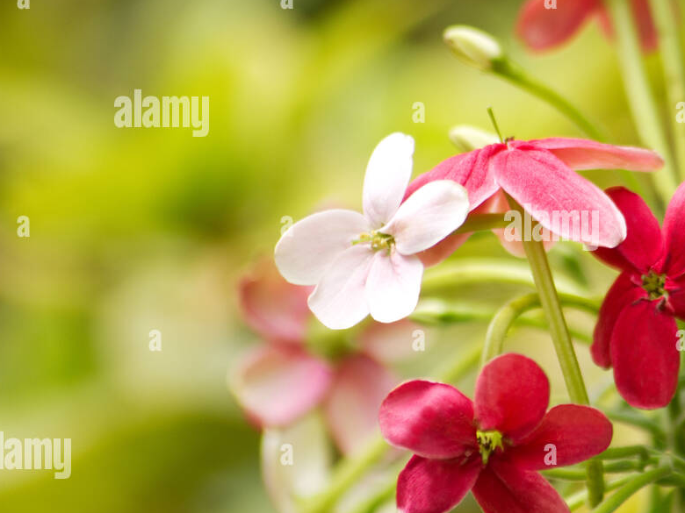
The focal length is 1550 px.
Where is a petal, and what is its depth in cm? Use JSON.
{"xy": [595, 153], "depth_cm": 21.5}
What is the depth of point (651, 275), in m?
0.213
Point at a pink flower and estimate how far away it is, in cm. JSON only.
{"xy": [544, 183], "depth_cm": 20.5}
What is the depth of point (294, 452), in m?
0.277
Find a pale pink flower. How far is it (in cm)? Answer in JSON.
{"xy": [372, 242], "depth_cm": 20.9}
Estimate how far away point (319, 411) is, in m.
0.281
